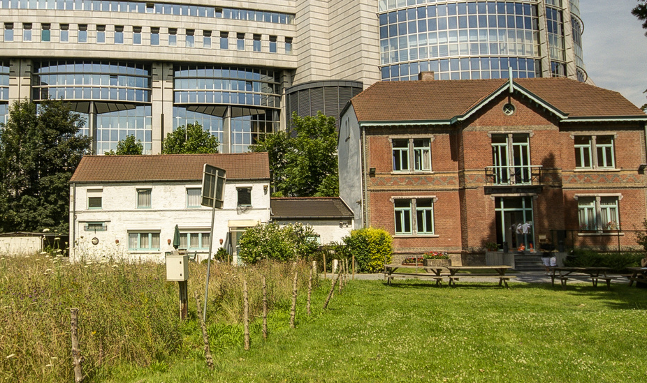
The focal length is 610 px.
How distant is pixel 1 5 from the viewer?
176 ft

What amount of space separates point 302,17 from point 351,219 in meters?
36.4

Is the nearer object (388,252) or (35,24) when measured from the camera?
(388,252)

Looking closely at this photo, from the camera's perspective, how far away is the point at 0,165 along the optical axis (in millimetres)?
36563

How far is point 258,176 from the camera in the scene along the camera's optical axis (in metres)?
33.2

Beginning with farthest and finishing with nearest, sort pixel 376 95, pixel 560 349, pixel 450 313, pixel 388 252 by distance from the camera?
pixel 376 95
pixel 388 252
pixel 450 313
pixel 560 349

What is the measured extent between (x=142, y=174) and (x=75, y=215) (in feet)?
14.0

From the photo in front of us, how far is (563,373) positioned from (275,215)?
24.7 m

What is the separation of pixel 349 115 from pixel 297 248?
13.2 m

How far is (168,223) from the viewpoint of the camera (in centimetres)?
3285

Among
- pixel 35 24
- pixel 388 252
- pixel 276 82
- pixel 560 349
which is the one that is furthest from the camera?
pixel 276 82

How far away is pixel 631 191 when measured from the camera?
118 ft

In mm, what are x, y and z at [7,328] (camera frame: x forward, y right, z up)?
(8011, -4323, -1881)

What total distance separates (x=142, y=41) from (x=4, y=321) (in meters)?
54.1

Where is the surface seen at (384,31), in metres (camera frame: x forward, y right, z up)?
(60.95, 5.91, 16.16)

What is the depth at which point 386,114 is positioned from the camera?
34794mm

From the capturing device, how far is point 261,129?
64.1 metres

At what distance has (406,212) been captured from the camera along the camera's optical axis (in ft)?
114

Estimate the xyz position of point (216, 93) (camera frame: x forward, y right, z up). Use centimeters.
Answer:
(6137, -1110, 1023)

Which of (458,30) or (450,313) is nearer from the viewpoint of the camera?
(450,313)

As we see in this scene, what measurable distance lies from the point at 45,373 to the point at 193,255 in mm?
20551

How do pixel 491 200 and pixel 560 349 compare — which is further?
pixel 491 200

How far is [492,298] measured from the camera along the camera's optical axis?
19679mm
